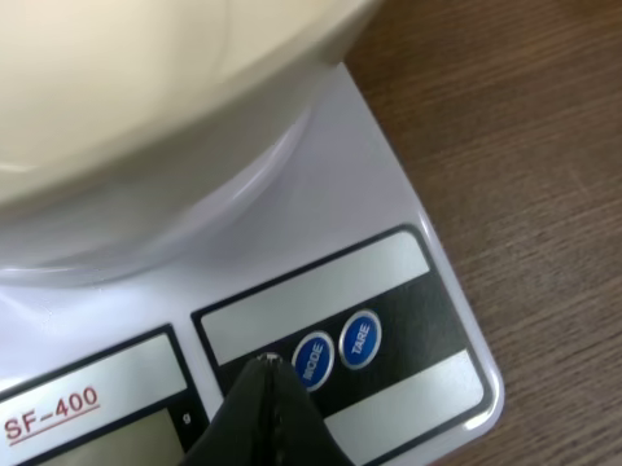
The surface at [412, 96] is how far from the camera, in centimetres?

The camera is 16.2 centimetres from the surface at [412, 96].

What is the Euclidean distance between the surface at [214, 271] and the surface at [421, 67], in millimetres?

Approximately 116 millimetres.

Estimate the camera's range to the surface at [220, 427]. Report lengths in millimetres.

63 millimetres or so.

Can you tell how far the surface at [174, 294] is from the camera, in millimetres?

Looks like 106 millimetres.

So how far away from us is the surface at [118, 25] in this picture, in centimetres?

Looks like 10.8 centimetres.

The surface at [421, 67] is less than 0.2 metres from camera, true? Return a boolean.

True

